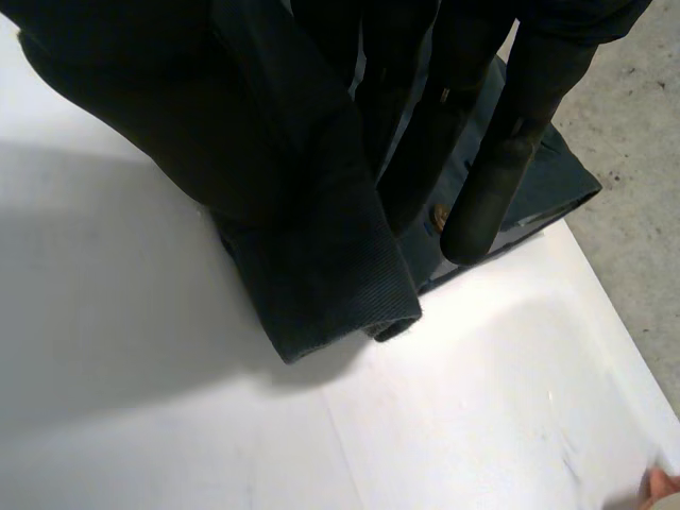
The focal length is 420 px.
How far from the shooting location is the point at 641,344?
52.6cm

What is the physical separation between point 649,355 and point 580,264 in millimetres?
149

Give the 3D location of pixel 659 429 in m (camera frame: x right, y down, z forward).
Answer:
(0.310, 0.171, 0.398)

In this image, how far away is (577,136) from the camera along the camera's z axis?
56.6 centimetres

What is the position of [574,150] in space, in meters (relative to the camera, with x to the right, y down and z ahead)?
(0.326, -0.139, 0.570)

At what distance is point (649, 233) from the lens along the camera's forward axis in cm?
51.8

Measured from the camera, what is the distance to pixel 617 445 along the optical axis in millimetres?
296

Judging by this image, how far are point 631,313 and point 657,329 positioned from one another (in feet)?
0.10

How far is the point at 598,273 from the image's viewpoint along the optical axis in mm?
554

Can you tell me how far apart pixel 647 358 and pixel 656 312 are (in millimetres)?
59

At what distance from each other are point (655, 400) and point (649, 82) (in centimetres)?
37.9

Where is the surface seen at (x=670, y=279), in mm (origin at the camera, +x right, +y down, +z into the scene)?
(408, 35, 505)

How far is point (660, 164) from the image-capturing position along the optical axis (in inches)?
20.02

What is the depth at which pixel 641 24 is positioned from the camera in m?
0.52

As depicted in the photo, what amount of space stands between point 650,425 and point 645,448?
5.9 centimetres

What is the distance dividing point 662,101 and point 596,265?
8.40 inches

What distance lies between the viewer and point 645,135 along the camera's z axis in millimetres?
517

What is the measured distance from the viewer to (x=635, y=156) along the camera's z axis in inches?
20.64
